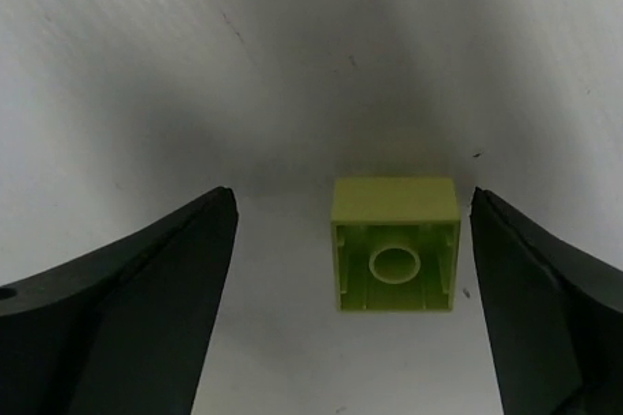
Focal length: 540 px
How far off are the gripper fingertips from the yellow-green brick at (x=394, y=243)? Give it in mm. 22
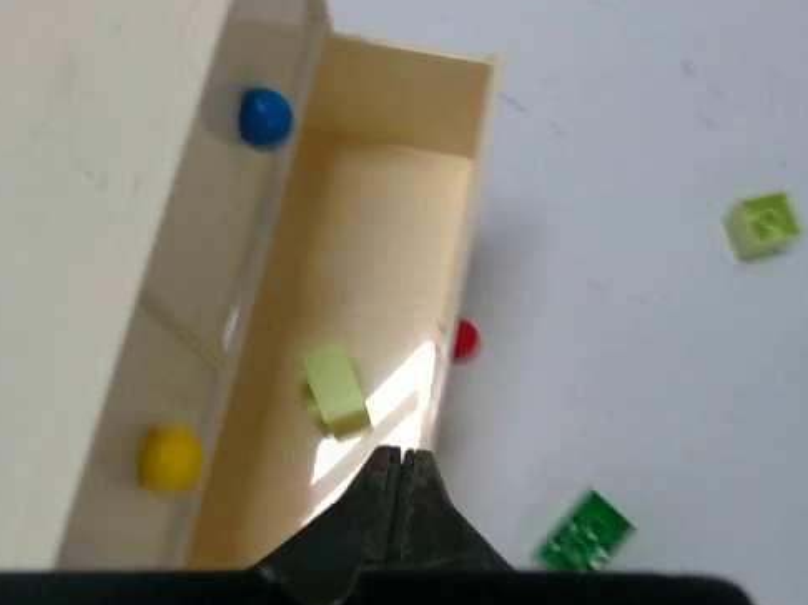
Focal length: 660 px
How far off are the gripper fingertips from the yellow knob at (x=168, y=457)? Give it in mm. 70
